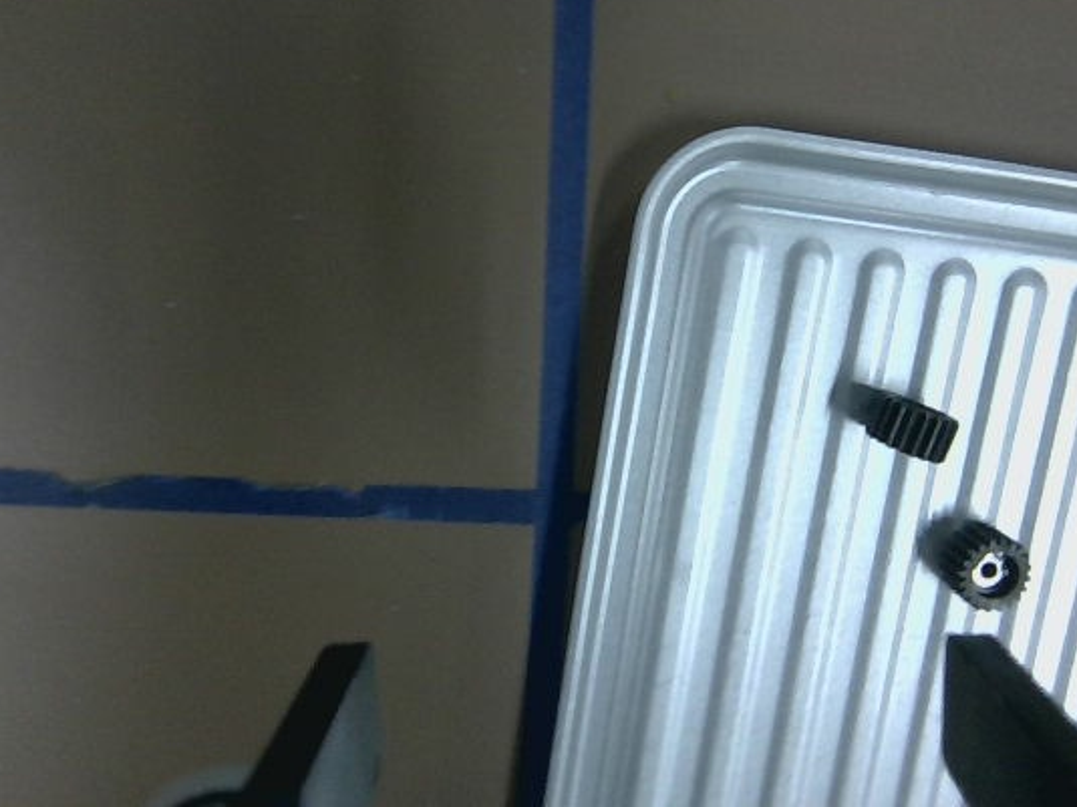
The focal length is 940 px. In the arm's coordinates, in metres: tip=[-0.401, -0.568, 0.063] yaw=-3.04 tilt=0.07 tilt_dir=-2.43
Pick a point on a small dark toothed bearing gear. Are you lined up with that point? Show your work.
Small dark toothed bearing gear: pixel (971, 556)
Spot straight below the gripper: (615, 531)
Error right in the picture ≈ 0.092 m
Error up in the picture ≈ -0.010 m
Picture right, in the arm's axes = (cos(yaw), sin(yaw)) = (cos(-3.04), sin(-3.04)) = (-0.995, -0.101)
Picture up, in the arm's axes = (-sin(yaw), cos(yaw)) = (0.101, -0.995)
Move = error right * picture right + error up * picture up = 0.092 * (-0.995, -0.101) + (-0.010) * (0.101, -0.995) = (-0.093, 0.001) m
Goal = tip + move = (-0.401, -0.568) + (-0.093, 0.001) = (-0.494, -0.567) m
Length of the move = sqrt((-0.093)^2 + 0.001^2) = 0.093 m
Lined up (within 0.02 m)? 0.093 >= 0.02, so no
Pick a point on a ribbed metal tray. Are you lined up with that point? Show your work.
Ribbed metal tray: pixel (761, 626)
Spot straight below the gripper: (615, 531)
Error right in the picture ≈ 0.039 m
Error up in the picture ≈ -0.029 m
Picture right, in the arm's axes = (cos(yaw), sin(yaw)) = (cos(-3.04), sin(-3.04)) = (-0.995, -0.101)
Picture up, in the arm's axes = (-sin(yaw), cos(yaw)) = (0.101, -0.995)
Move = error right * picture right + error up * picture up = 0.039 * (-0.995, -0.101) + (-0.029) * (0.101, -0.995) = (-0.042, 0.025) m
Goal = tip + move = (-0.401, -0.568) + (-0.042, 0.025) = (-0.443, -0.543) m
Length of the move = sqrt((-0.042)^2 + 0.025^2) = 0.049 m
Lined up (within 0.02 m)? 0.049 >= 0.02, so no
